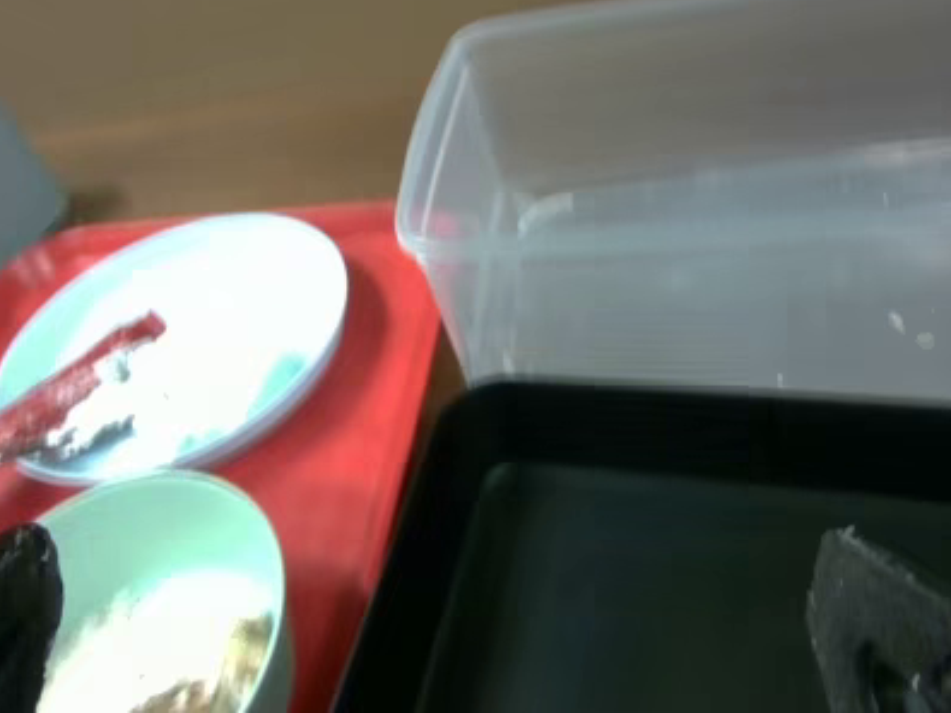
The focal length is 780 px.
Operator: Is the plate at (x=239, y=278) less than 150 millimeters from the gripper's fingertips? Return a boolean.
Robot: False
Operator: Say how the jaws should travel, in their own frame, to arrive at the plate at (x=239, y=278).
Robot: Left by 110 millimeters / down by 110 millimeters / forward by 323 millimeters
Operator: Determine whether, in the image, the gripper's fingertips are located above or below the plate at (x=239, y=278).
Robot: Below
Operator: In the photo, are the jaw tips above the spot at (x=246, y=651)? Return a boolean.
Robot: True
